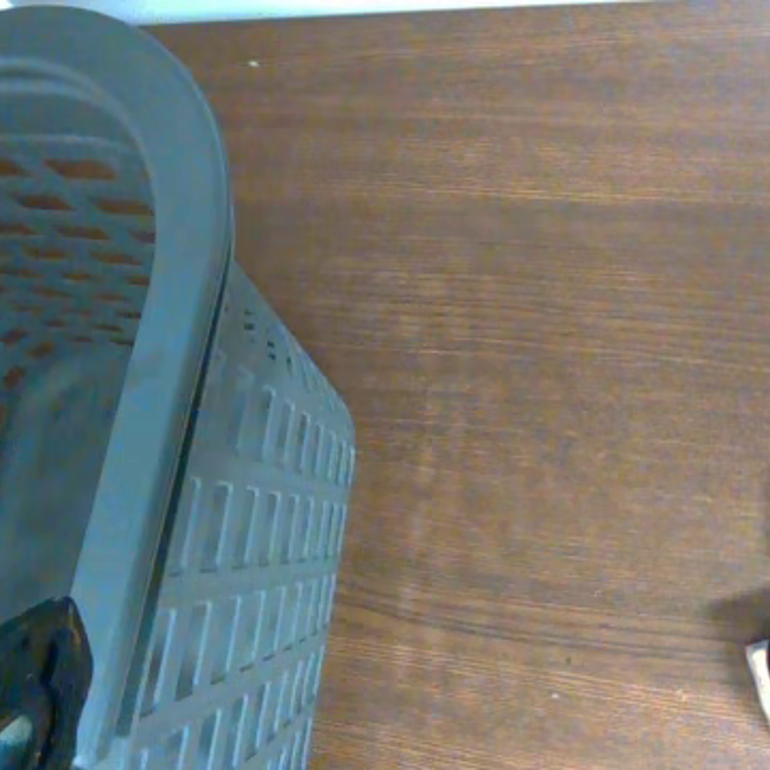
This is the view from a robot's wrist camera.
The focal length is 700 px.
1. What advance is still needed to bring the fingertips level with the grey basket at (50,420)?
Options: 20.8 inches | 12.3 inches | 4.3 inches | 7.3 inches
12.3 inches
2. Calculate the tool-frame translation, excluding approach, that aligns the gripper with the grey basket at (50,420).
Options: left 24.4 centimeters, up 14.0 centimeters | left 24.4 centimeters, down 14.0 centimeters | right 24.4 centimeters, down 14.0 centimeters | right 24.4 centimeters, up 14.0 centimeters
left 24.4 centimeters, down 14.0 centimeters
